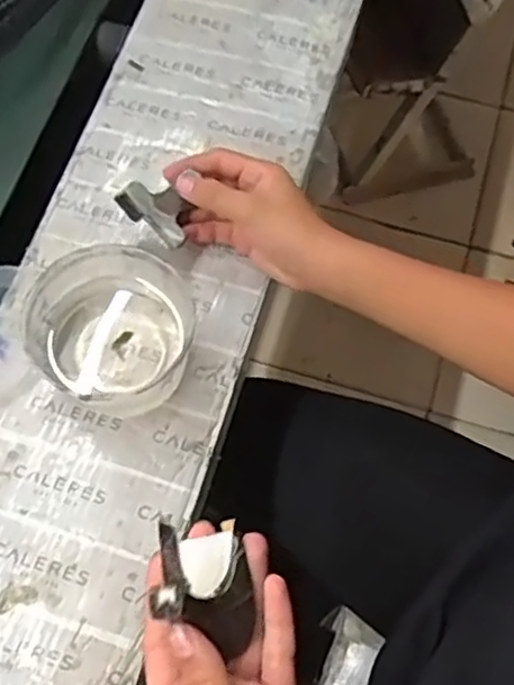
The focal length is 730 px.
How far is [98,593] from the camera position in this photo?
48.9 cm

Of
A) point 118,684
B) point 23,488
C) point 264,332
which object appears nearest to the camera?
point 118,684

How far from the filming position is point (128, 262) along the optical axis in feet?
1.779

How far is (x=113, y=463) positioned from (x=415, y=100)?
1216 mm

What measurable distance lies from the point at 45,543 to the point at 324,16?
54.3cm

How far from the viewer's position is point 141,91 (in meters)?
0.680

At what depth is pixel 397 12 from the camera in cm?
160.1

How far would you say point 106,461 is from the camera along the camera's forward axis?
0.528 metres

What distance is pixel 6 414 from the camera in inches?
21.34

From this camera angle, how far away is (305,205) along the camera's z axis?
55.3 cm

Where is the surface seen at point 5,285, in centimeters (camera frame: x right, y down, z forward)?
(-20.3, -4.5, 59.3)

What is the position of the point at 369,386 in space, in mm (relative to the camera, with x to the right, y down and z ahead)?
(232, 93, 1513)

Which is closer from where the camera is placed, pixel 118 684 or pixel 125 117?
pixel 118 684

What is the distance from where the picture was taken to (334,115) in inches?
63.76

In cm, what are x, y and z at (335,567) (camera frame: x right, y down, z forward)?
(6.5, 18.8, 59.9)

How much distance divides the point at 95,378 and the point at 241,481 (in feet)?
0.709

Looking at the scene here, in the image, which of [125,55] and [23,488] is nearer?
[23,488]

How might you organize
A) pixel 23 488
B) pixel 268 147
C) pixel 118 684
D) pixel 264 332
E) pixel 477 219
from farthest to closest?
pixel 477 219, pixel 264 332, pixel 268 147, pixel 23 488, pixel 118 684

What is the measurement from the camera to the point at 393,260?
0.527 metres

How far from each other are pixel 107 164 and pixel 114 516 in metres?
0.307

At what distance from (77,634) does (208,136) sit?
1.385 ft

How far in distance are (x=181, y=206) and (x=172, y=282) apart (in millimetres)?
72

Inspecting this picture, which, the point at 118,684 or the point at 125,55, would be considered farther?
the point at 125,55
